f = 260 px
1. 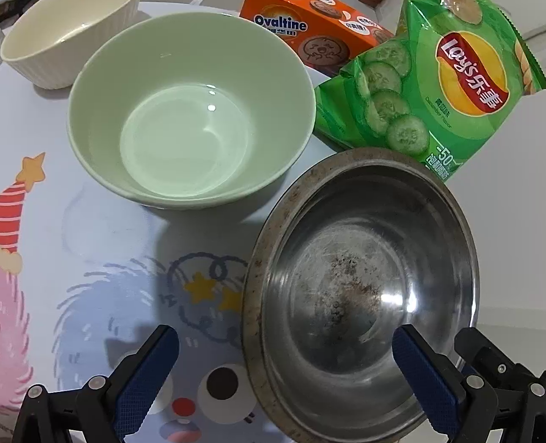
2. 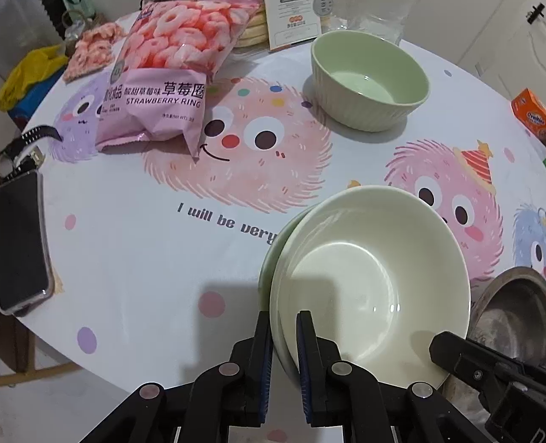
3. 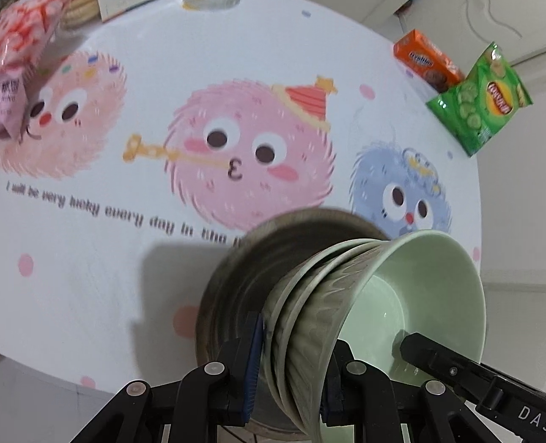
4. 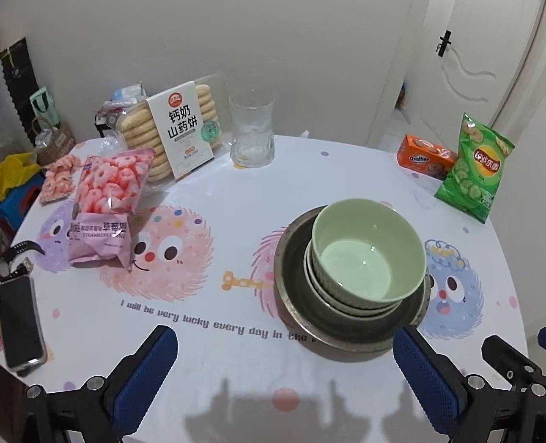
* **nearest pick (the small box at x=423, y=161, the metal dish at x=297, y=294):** metal dish
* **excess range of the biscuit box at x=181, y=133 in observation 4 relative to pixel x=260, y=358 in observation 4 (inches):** 5.1
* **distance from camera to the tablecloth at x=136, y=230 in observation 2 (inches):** 7.9
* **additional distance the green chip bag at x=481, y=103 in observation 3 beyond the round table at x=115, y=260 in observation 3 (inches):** 3.7
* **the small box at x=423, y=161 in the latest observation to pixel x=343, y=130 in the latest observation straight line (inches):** 27.2
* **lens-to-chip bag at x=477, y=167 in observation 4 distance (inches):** 14.4
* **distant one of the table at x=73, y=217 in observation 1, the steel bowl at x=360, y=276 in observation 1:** steel bowl
